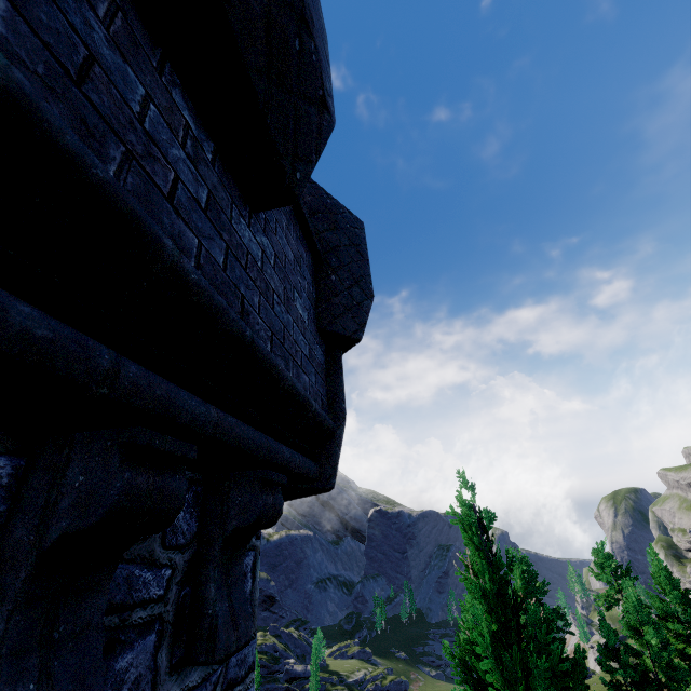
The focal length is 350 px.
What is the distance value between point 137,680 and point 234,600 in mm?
527

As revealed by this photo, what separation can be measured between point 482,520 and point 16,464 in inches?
260

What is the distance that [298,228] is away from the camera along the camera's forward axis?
3.06 metres

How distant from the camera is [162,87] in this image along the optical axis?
125cm

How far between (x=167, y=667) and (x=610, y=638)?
111ft

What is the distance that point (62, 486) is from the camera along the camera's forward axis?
101 centimetres

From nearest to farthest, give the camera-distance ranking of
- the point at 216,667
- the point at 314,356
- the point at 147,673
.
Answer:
the point at 147,673, the point at 216,667, the point at 314,356

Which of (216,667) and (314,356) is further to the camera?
(314,356)

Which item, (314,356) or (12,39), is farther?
(314,356)

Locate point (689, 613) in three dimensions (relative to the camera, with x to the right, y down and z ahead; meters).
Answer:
(26.20, 20.45, 26.33)

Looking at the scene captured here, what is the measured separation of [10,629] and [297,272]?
237 cm

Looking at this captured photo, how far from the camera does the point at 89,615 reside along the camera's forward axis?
42.3 inches

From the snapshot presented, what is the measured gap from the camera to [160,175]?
1164 mm

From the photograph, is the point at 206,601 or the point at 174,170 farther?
the point at 206,601

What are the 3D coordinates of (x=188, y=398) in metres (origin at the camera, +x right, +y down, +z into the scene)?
(-0.57, 0.19, 1.25)

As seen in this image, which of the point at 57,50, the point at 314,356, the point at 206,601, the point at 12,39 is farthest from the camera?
the point at 314,356

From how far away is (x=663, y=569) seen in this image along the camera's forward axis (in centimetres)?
2836

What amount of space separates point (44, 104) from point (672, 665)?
37.9 meters

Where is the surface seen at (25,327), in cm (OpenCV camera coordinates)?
(-67, -4, 72)

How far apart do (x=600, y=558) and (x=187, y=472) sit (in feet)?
148

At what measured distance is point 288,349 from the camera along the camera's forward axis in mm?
2271

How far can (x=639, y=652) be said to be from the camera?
2298cm

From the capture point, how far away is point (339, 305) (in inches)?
137
